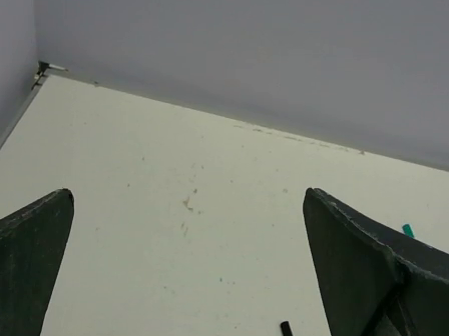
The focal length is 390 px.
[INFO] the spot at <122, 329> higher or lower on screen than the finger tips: lower
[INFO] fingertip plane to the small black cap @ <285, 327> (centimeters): 6
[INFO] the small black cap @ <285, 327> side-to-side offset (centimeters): 10 right
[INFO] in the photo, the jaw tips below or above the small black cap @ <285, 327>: above
